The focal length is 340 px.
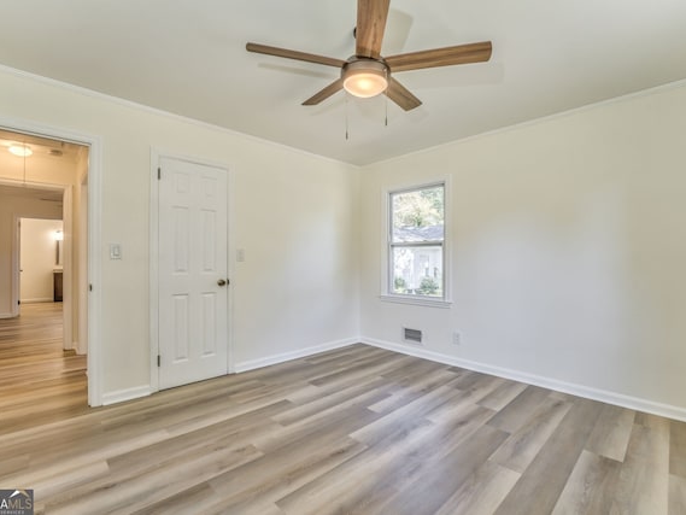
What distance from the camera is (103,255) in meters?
2.78

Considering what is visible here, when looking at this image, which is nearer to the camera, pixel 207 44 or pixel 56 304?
pixel 207 44

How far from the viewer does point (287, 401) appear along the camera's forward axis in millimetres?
2828

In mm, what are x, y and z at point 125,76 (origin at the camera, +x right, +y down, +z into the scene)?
(-1588, -1324, 2485)

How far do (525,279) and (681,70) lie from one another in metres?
1.87

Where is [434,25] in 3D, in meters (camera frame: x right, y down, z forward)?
(0.52, -1.32, 1.94)

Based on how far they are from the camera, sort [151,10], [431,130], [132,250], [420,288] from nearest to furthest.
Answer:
[151,10]
[132,250]
[431,130]
[420,288]

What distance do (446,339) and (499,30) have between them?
2948 mm

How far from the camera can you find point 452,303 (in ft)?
12.5

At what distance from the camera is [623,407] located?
2.71m

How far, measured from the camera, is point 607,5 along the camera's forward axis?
1.78 meters

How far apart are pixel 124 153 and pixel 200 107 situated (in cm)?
75

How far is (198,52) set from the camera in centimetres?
220

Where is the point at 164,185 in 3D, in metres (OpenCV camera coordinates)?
(-1.63, -0.66, 3.10)

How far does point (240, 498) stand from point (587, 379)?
114 inches

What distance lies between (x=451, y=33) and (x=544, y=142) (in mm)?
1716

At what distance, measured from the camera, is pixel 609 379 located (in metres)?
2.81

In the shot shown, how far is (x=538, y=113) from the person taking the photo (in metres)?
3.06

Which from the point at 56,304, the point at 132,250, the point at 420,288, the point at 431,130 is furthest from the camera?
the point at 56,304

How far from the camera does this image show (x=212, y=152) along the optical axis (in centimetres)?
340

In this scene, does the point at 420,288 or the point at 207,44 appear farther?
the point at 420,288

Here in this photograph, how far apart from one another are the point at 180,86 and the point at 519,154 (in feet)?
10.1
